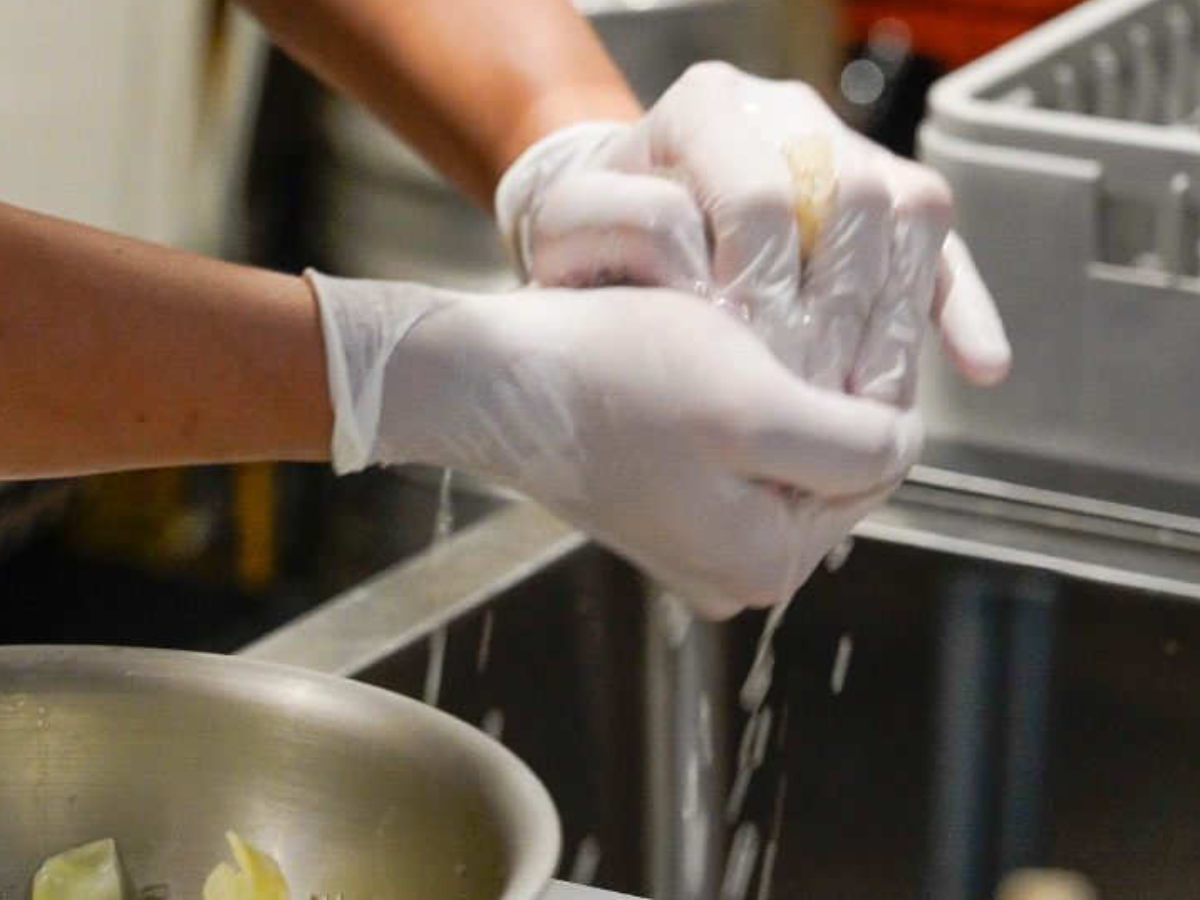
The stainless steel pot at (642, 10) sits 1.79 m from the camera.
To grasp the white latex glove at (617, 426), the gripper must open about 0.08 m.
